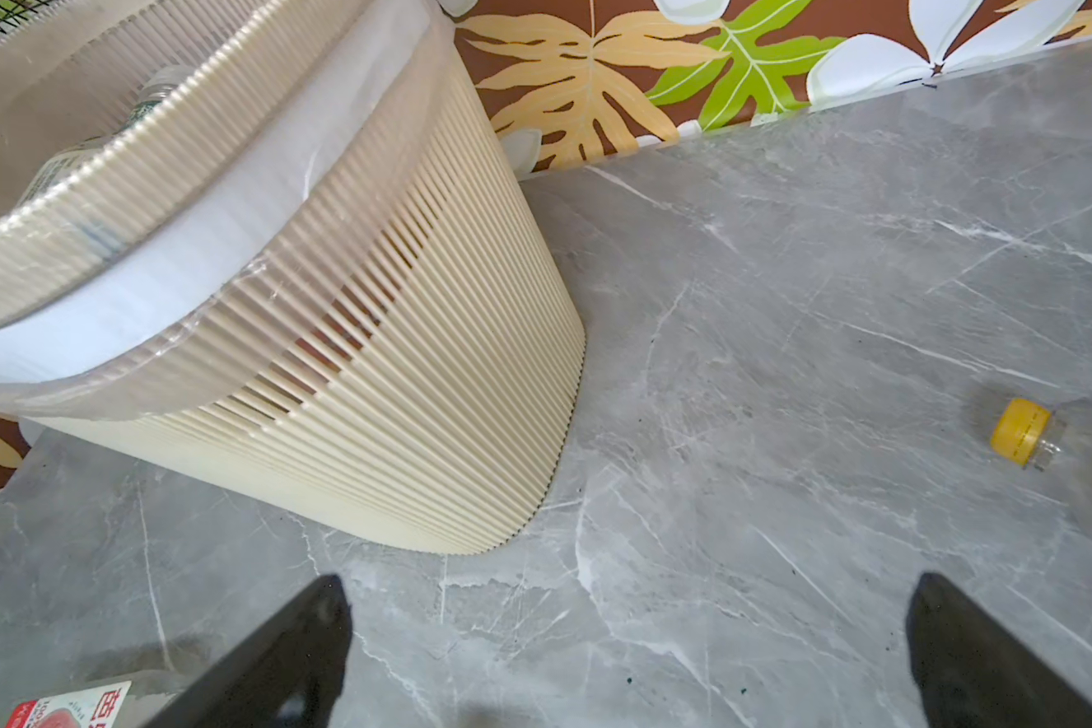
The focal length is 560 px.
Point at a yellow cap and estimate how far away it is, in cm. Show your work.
Position in the image: (1027, 417)
Edge pixels: (1005, 457), (1033, 402)
Span in pixels = sqrt((1033 - 1005)^2 + (457 - 402)^2) = 62 px
Physical span: about 2.9 cm
Distance from the camera = focal length * physical span / span in pixels = 560 * 2.9 / 62 = 26.2 cm
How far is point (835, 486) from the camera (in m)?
0.327
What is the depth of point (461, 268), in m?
0.272
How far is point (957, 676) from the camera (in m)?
0.080
